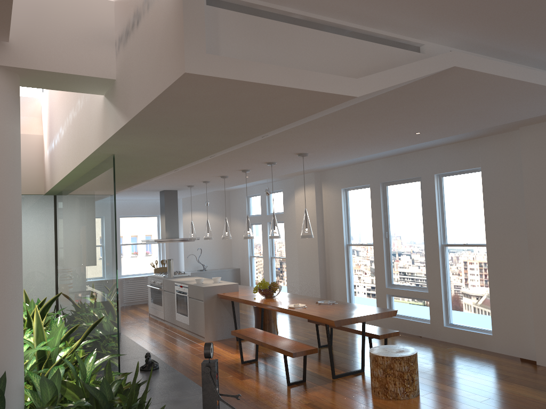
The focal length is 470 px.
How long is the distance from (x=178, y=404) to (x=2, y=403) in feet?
4.83

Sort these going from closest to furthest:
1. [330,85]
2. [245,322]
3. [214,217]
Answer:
[330,85], [245,322], [214,217]

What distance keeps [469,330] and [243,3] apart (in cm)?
556

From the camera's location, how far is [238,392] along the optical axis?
4833 mm

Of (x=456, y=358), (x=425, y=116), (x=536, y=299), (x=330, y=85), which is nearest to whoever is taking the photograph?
(x=330, y=85)

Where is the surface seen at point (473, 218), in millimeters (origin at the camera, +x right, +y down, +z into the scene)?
(2664, 180, 6275)

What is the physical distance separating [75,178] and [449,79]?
373 cm

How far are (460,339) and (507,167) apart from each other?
2.36 metres

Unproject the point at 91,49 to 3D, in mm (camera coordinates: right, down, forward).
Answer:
(-1050, -899, 2743)

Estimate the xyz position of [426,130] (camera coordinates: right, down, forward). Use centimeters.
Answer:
(146, -70, 450)

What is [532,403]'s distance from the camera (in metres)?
4.20

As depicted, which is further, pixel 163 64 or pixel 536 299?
pixel 536 299

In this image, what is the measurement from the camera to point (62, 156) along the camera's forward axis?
4.86 m

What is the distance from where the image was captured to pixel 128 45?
256 cm

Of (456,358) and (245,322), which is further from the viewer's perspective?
(245,322)

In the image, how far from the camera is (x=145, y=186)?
8449mm

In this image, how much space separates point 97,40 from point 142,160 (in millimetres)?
1293

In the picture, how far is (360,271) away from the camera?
8.13m

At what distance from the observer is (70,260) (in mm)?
5450

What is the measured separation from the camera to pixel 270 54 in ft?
7.21

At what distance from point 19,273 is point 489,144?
543cm

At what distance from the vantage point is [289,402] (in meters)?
4.50

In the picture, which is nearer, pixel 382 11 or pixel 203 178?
pixel 382 11
